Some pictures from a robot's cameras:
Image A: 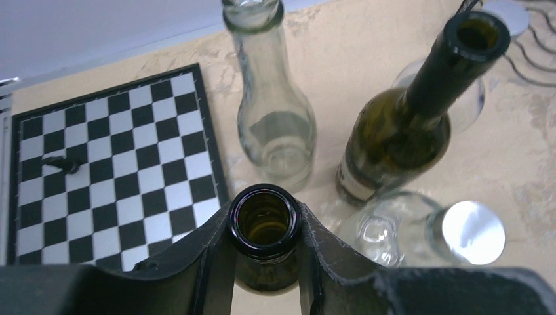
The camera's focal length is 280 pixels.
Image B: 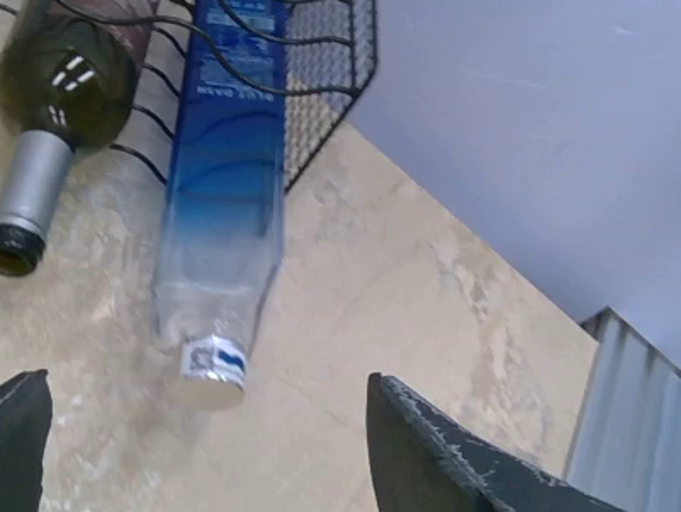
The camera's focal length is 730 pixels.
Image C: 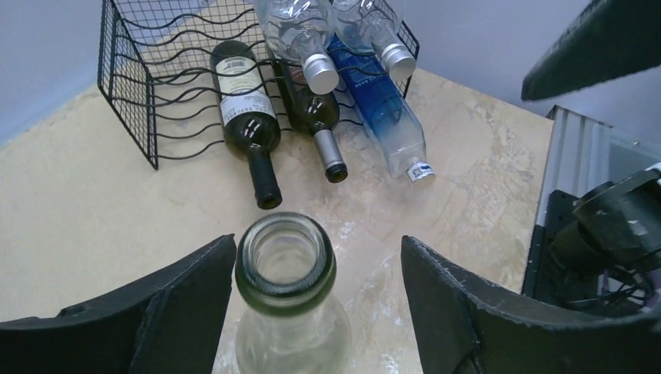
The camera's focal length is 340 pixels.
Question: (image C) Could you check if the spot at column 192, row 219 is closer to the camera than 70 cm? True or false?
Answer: true

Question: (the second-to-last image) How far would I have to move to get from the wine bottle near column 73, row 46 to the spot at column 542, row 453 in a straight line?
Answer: 38.6 cm

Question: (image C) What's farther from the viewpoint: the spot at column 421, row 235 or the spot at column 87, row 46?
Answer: the spot at column 87, row 46

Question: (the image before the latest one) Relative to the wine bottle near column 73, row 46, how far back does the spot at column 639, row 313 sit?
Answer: 25.7 cm

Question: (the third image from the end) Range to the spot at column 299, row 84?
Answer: 46.1 cm

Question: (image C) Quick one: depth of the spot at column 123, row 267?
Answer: 38.6 cm

